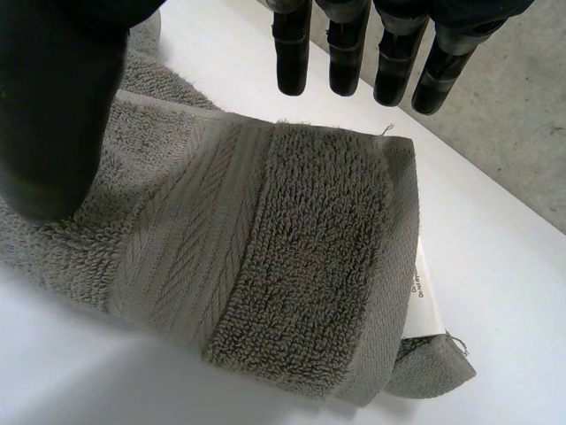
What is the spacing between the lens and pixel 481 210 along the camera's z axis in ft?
1.52

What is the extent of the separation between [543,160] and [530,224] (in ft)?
0.34

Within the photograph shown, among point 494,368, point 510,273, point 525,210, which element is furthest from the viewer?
point 525,210

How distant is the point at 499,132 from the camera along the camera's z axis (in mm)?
541

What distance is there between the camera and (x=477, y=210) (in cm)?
46.0

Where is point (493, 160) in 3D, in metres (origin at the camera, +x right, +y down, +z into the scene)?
(0.344, -0.079, 0.556)

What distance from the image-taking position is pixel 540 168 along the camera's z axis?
0.52 meters

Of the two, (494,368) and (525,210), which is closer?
(494,368)

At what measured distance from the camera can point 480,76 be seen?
0.53 m

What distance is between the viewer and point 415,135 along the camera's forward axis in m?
0.56

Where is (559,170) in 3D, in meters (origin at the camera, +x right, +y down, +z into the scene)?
(0.413, -0.058, 0.510)

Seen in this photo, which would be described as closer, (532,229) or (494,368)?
(494,368)

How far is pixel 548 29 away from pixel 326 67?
31.3 centimetres

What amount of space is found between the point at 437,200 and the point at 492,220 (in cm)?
9.0

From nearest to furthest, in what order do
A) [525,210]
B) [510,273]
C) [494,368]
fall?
1. [494,368]
2. [510,273]
3. [525,210]

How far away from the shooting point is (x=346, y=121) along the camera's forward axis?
47.8 cm

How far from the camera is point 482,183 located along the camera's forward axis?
0.53 meters

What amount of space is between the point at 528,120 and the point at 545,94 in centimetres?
4.0

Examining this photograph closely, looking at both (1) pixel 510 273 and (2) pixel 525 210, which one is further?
(2) pixel 525 210

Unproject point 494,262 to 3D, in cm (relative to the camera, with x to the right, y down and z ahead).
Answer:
(24.1, 5.9, 38.8)

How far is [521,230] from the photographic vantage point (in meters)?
0.47

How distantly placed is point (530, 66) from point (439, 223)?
11.72 inches
